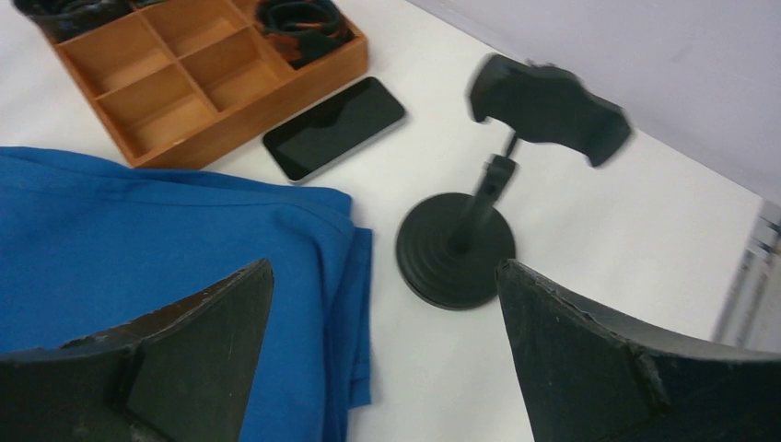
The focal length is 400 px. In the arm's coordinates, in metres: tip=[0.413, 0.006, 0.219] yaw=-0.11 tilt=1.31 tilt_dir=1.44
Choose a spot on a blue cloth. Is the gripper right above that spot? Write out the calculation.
Blue cloth: pixel (122, 237)
Going straight down, the gripper lands at: (369, 340)
Error right in the image ~ -0.206 m
Error up in the image ~ 0.077 m
Image right, in the arm's axes = (cos(yaw), sin(yaw)) = (cos(-0.11), sin(-0.11)) = (0.994, -0.110)
Image up, in the arm's axes = (-sin(yaw), cos(yaw)) = (0.110, 0.994)
Move = error right * image right + error up * image up = -0.206 * (0.994, -0.110) + 0.077 * (0.110, 0.994) = (-0.196, 0.099) m
Target = tip + move = (0.413, 0.006) + (-0.196, 0.099) = (0.217, 0.105) m
Distance to move = sqrt((-0.196)**2 + 0.099**2) = 0.220 m
Lined up (within 0.02 m)? 0.220 >= 0.02, so no
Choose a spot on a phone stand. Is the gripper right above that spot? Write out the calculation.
Phone stand: pixel (454, 239)
Going straight down, the gripper lands at: (369, 340)
Error right in the image ~ 0.072 m
Error up in the image ~ 0.082 m
Image right, in the arm's axes = (cos(yaw), sin(yaw)) = (cos(-0.11), sin(-0.11)) = (0.994, -0.110)
Image up, in the arm's axes = (-sin(yaw), cos(yaw)) = (0.110, 0.994)
Move = error right * image right + error up * image up = 0.072 * (0.994, -0.110) + 0.082 * (0.110, 0.994) = (0.081, 0.074) m
Target = tip + move = (0.413, 0.006) + (0.081, 0.074) = (0.494, 0.080) m
Distance to move = sqrt(0.081**2 + 0.074**2) = 0.110 m
Lined up (within 0.02 m)? 0.110 >= 0.02, so no
